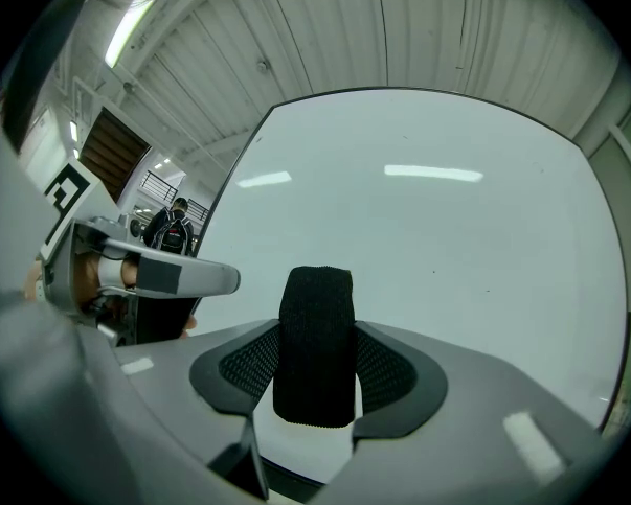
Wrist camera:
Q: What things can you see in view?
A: A whiteboard, a black fuzzy block, two grippers, a black-and-white marker tag, a person with a backpack, and ceiling lights.
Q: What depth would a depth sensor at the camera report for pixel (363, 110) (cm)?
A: 26.7
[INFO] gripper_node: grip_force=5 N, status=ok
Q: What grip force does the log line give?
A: 5 N
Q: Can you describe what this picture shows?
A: A gripper holds a black fuzzy block in front of a whiteboard, with another gripper at the left and a person wearing a backpack in the background.
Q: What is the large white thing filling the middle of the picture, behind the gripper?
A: A whiteboard
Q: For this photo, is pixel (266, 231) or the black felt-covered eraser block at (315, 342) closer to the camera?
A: black felt-covered eraser block at (315, 342)
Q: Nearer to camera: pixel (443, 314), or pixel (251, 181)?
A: pixel (443, 314)
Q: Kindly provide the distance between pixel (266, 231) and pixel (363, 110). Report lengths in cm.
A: 33.2
